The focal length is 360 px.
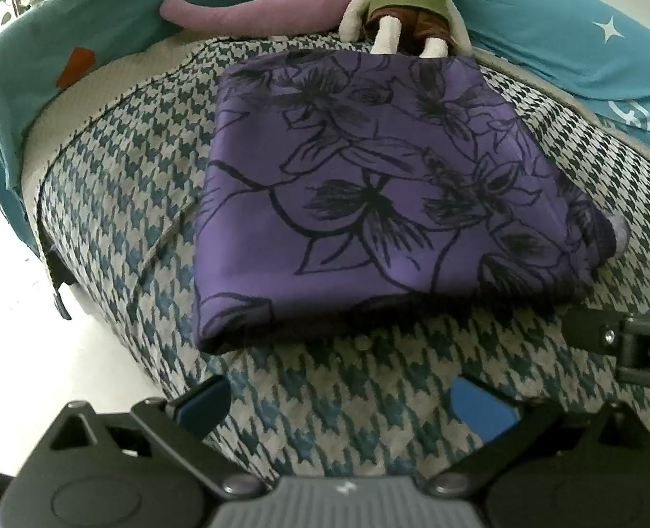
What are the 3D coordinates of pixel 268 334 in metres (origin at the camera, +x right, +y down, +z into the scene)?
(-0.027, 0.033, 0.164)

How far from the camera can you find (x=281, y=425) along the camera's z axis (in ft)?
0.56

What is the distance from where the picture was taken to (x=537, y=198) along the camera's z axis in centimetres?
21.0

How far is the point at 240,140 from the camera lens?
0.19 metres

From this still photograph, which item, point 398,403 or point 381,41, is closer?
point 398,403

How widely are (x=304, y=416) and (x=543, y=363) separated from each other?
14.0 centimetres

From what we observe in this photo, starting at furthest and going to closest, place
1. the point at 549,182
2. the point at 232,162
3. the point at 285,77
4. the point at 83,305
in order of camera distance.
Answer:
the point at 83,305 → the point at 285,77 → the point at 549,182 → the point at 232,162

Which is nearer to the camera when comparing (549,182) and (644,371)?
(644,371)

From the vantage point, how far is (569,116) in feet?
1.13

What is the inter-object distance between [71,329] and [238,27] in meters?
0.69

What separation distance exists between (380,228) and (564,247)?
0.406ft

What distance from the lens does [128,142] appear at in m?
0.27

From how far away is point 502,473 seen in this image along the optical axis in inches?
2.24

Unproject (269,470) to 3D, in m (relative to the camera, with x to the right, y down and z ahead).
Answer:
(-0.032, 0.113, 0.171)

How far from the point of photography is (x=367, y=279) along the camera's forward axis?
0.526 feet

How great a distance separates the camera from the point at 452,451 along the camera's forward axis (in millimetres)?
152

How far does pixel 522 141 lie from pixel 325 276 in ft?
0.60

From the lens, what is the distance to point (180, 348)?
7.80 inches

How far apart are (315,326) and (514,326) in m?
0.12

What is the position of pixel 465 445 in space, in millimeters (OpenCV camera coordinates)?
(71, 91, 153)

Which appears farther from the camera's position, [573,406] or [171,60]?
[171,60]

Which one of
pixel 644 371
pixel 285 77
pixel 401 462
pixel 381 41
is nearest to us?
pixel 644 371

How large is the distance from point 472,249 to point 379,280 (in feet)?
0.17
